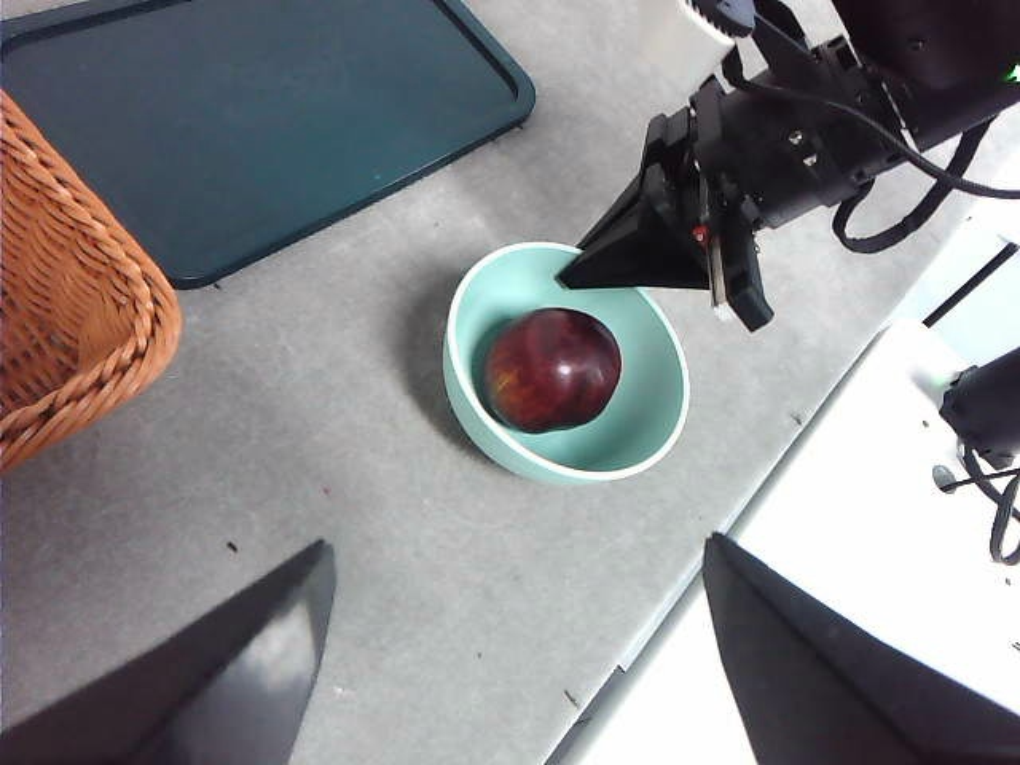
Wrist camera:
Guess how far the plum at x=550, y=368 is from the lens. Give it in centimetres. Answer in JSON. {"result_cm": 32.0}
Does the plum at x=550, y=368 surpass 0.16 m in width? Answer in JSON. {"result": false}
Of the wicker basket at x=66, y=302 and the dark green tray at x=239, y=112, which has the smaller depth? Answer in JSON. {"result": "wicker basket"}
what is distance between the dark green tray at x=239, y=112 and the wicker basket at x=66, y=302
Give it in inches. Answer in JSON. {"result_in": 5.8}
